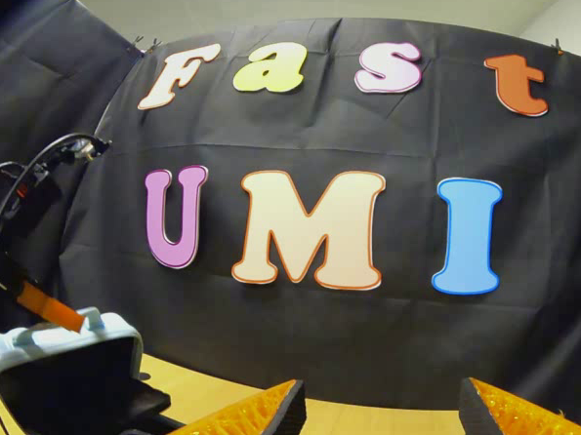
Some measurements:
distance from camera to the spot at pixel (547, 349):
498 millimetres
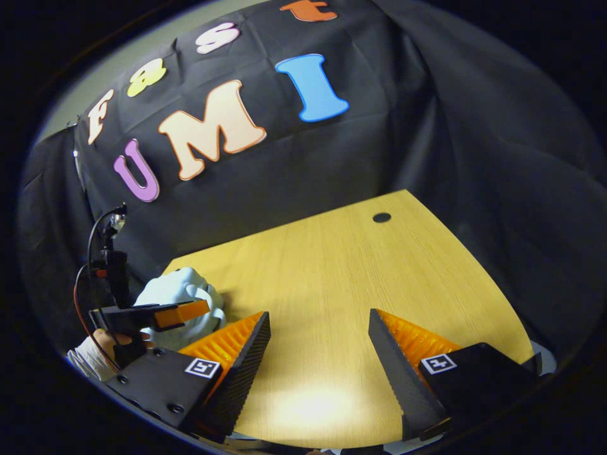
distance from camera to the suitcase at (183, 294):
342 millimetres
